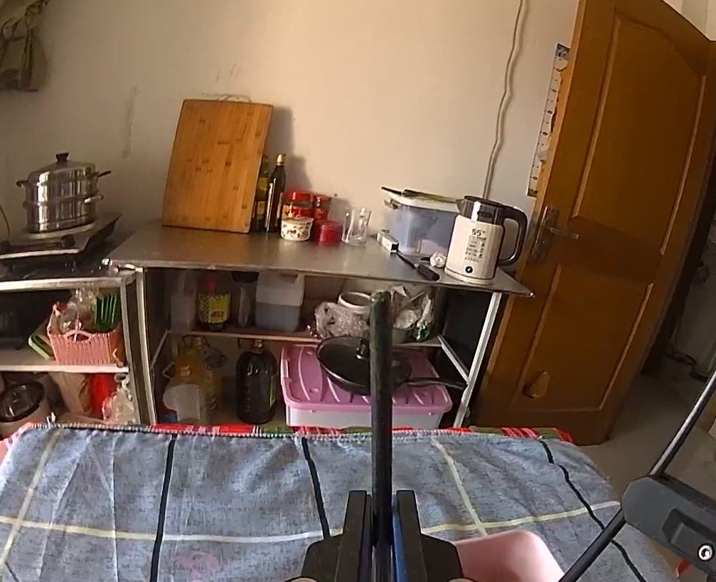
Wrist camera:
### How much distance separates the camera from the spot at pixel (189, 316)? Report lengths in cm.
141.4 cm.

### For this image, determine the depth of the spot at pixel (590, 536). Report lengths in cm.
39.3 cm.

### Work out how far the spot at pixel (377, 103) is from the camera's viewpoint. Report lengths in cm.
144.8 cm.

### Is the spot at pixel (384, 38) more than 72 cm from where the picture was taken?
Yes.

